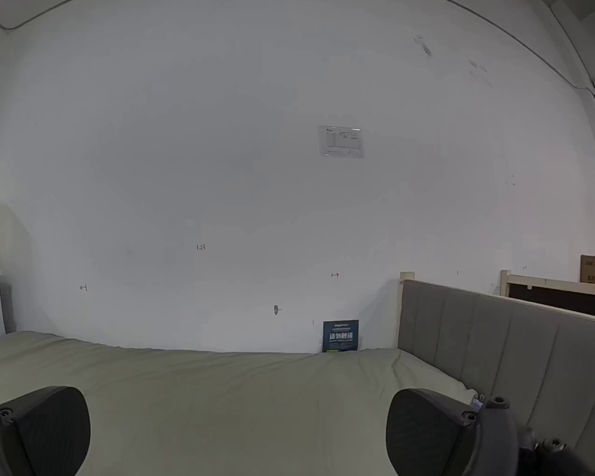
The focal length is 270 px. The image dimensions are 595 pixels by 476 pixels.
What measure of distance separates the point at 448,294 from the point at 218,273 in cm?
94.7

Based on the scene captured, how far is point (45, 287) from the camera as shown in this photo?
97.9 cm

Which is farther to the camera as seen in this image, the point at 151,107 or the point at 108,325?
the point at 151,107

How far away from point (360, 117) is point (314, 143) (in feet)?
1.016

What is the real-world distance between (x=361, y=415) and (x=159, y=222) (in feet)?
3.657

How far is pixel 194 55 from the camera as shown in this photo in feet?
3.911

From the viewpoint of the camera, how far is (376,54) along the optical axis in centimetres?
134.3

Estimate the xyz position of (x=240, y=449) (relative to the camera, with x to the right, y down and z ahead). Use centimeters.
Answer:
(-10.1, 45.4, 44.0)

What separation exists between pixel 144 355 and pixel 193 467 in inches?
27.09

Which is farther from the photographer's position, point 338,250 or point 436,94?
point 436,94

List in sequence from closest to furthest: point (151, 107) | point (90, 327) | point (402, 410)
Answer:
1. point (402, 410)
2. point (90, 327)
3. point (151, 107)

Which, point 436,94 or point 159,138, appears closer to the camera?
point 159,138

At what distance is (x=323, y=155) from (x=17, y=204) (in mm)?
1810

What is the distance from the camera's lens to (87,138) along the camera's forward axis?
3.535 feet

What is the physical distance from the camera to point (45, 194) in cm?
101.2

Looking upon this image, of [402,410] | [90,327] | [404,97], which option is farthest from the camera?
[404,97]

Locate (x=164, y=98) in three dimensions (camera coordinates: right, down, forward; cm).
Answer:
(-65.3, -75.7, 115.6)

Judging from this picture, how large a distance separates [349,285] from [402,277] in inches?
10.39

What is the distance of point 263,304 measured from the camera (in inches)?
45.99

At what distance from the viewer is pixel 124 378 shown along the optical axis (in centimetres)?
66.5

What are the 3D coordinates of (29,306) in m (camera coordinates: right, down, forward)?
(-1.528, 0.366, 0.945)

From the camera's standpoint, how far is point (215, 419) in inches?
21.36

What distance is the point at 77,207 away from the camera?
1.046 metres
